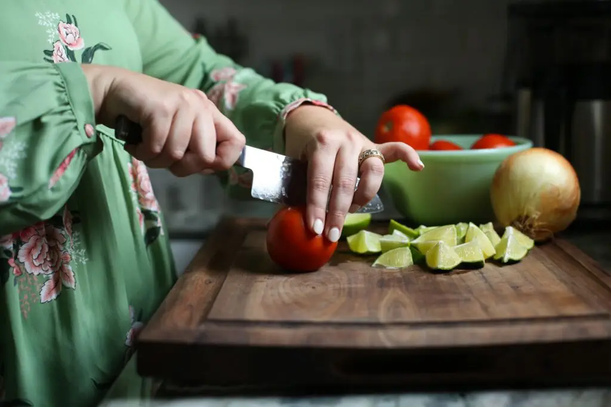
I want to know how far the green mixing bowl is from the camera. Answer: It's 95.7 cm away.
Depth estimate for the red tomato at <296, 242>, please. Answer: The depth is 79.4 cm.
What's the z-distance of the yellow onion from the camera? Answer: Close to 89.5 cm.
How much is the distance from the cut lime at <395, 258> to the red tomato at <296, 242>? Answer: approx 10.2 cm
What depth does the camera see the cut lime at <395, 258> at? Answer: Close to 83.0 cm.
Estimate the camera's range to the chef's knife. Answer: Around 81.7 cm.
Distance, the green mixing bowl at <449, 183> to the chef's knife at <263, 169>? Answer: 24.2 cm
